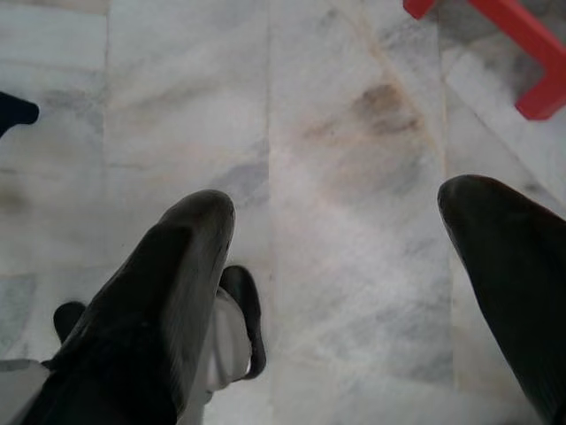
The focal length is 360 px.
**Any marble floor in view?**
Yes.

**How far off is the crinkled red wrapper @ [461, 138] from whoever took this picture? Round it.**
Not in frame.

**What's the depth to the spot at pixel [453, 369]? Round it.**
60cm.

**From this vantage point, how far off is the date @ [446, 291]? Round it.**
Can't see any date.

